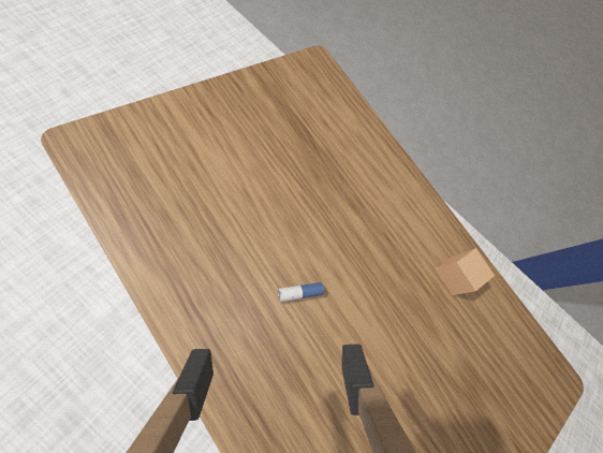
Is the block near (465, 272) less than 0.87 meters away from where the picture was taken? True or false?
true
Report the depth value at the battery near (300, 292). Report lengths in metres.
~0.333 meters
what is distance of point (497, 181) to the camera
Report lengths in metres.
~1.784 meters
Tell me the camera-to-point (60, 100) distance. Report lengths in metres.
~0.345 meters
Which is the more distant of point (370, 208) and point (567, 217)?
point (567, 217)
